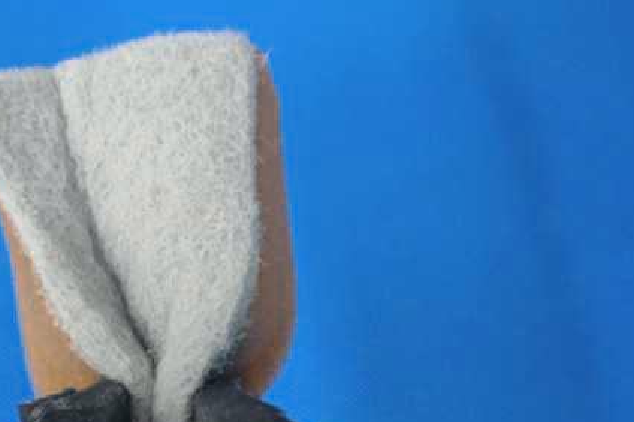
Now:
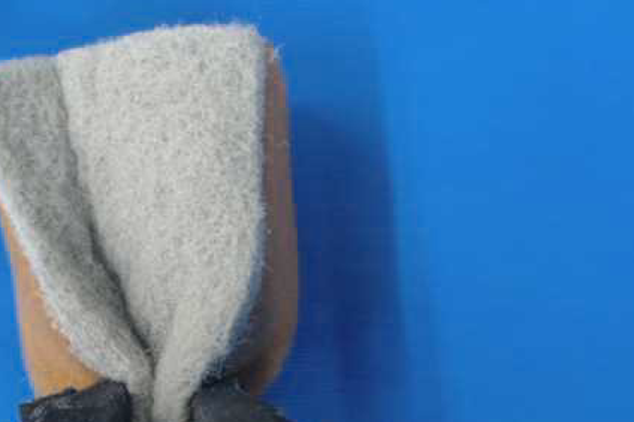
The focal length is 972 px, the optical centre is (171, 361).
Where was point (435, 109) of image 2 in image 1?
hidden
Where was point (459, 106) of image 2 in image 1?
hidden
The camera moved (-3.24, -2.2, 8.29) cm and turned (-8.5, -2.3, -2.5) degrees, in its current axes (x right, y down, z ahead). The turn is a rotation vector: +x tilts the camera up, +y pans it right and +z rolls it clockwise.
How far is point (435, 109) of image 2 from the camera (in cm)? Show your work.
In image 1: hidden, so can't triangulate
Depth by eye ≈ 19.1 cm
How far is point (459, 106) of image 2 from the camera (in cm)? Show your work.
In image 1: hidden, so can't triangulate
Depth by eye ≈ 19.0 cm
